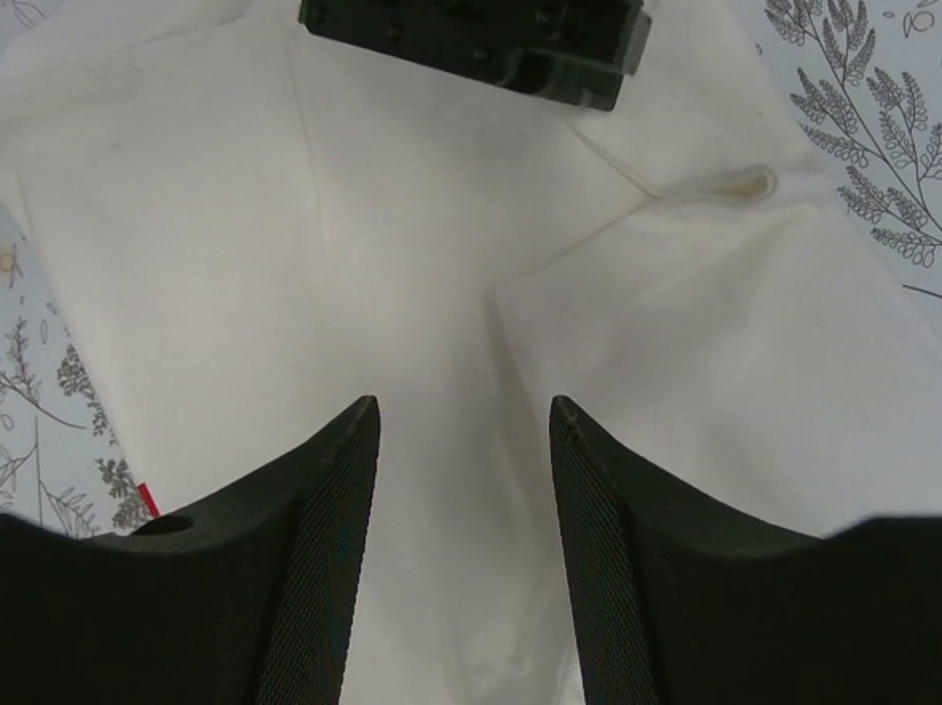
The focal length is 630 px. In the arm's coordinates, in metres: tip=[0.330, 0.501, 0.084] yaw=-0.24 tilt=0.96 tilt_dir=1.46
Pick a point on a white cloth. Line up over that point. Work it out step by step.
White cloth: pixel (273, 217)
Where the gripper would land: (497, 400)
Gap right in the image ≈ -0.081 m
Gap up in the image ≈ 0.065 m
Image right, in the arm's axes = (cos(yaw), sin(yaw)) = (cos(-0.24), sin(-0.24)) = (0.971, -0.238)
Image up, in the arm's axes = (-sin(yaw), cos(yaw)) = (0.238, 0.971)
Move = gap right · image right + gap up · image up = -0.081 · (0.971, -0.238) + 0.065 · (0.238, 0.971) = (-0.063, 0.082) m
Target = tip + move = (0.330, 0.501) + (-0.063, 0.082) = (0.267, 0.583) m
Length of the move = √((-0.063)² + 0.082²) = 0.103 m
Lined up before the move (within 0.02 m)? 0.103 ≥ 0.02, so no
